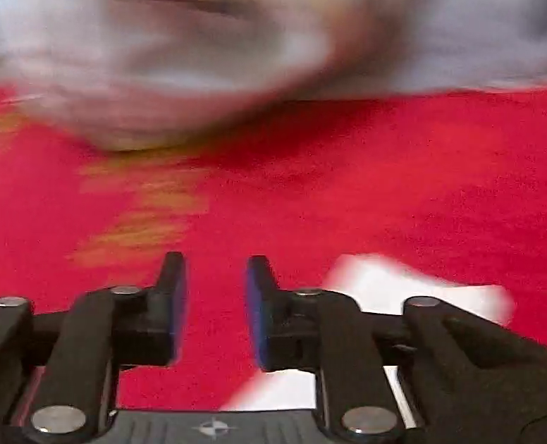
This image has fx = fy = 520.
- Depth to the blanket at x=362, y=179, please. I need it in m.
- About 0.411 m
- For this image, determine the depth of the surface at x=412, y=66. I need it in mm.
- About 461 mm
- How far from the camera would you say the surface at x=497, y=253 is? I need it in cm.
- About 30.0 cm
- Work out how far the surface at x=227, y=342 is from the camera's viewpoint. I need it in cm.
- About 34.6 cm
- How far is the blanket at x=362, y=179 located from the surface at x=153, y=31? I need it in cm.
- About 21.0 cm
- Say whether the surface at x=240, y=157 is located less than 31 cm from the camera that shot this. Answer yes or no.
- No
